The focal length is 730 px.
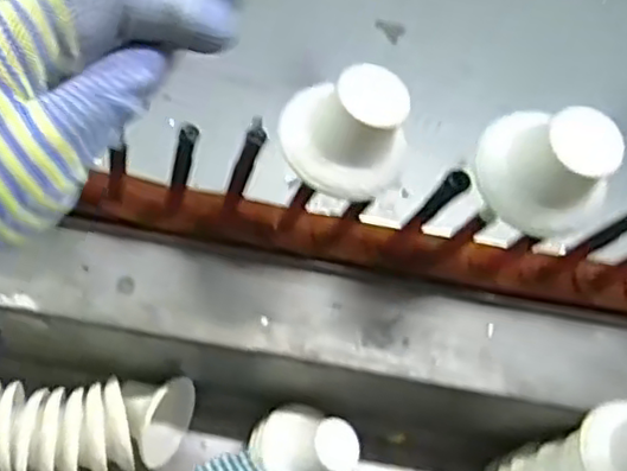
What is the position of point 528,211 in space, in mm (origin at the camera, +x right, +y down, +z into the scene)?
(150, -17, 575)

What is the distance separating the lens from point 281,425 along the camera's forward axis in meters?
0.735

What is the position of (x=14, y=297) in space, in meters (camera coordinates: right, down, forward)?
(-0.272, 0.057, 0.630)

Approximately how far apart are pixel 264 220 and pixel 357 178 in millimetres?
177

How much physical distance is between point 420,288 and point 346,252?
0.089 metres

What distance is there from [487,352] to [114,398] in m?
0.361

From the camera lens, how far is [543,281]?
75.7cm

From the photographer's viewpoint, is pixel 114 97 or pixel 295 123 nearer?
pixel 114 97

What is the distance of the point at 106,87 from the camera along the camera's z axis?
0.784 feet

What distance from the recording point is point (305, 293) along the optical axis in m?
0.722

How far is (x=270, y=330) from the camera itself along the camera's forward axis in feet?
2.246

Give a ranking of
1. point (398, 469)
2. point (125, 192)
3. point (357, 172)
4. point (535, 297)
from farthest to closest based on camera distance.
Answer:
point (398, 469), point (535, 297), point (125, 192), point (357, 172)

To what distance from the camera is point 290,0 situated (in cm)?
100.5

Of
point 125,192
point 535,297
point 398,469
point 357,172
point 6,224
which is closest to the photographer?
point 6,224

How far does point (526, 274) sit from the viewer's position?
2.474 feet

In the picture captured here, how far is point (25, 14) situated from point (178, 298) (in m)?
0.474

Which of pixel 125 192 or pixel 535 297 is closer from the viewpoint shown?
pixel 125 192

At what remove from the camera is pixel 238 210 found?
0.689 m

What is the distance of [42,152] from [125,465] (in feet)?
1.854

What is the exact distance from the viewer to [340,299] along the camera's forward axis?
726 millimetres

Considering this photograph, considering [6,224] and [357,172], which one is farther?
[357,172]

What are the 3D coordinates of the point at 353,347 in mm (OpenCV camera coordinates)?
(33, 103, 696)

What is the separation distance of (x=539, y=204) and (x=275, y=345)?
0.252m
